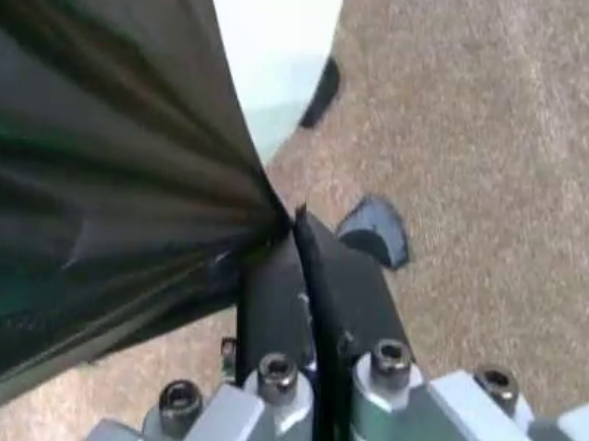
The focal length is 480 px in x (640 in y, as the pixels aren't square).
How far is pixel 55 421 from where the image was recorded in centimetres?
51.1

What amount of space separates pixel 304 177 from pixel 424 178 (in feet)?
0.376

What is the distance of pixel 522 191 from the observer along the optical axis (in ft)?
1.262

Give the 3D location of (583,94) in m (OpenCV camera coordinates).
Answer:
(0.220, -0.072, 0.388)

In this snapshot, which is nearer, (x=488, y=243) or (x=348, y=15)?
(x=488, y=243)

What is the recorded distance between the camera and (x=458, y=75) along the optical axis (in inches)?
17.22

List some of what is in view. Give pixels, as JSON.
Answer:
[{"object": "trash bin", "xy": [268, 22]}]

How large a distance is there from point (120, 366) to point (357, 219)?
280mm

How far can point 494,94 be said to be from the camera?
41.9 centimetres

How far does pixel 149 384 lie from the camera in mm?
475

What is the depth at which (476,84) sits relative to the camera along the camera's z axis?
0.428 meters

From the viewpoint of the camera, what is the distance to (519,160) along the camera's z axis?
1.287 ft

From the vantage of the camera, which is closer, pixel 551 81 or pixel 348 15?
pixel 551 81

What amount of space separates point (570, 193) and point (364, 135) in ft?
0.558

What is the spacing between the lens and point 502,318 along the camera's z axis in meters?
0.360

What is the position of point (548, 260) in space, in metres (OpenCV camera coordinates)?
(0.182, 0.022, 0.361)
